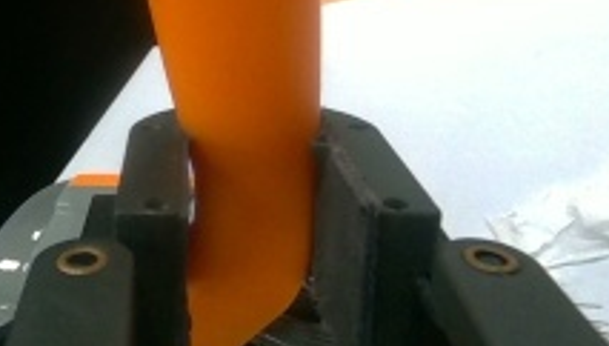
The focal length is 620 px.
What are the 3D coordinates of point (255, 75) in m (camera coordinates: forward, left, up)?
(0.088, 0.007, 0.014)

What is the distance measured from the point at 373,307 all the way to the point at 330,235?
15mm

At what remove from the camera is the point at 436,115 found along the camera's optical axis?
13.12 inches

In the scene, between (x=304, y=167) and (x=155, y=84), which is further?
(x=155, y=84)

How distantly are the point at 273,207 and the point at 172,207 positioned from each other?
0.081ft

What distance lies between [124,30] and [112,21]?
0.024 metres

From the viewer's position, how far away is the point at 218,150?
0.302ft

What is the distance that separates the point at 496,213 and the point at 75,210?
336 mm

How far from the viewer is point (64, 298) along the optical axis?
0.204 feet

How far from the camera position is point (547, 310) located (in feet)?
0.226

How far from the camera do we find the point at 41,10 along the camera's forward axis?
0.867 metres

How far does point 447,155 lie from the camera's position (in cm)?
31.1

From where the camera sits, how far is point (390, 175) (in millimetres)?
86

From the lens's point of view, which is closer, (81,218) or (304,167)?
(304,167)

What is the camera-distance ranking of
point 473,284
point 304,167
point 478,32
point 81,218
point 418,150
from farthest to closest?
point 81,218 > point 478,32 > point 418,150 > point 304,167 > point 473,284

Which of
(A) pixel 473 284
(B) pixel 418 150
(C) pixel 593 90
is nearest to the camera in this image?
(A) pixel 473 284

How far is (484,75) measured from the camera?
33.2 centimetres

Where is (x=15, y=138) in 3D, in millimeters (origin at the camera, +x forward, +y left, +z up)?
(846, 418, 48)

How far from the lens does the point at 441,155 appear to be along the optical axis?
313 mm

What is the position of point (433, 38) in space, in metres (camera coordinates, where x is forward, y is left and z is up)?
(0.378, -0.074, 0.079)

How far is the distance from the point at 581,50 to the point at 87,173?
14.96 inches

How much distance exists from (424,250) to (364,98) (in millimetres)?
303

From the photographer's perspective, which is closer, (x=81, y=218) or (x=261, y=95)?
(x=261, y=95)
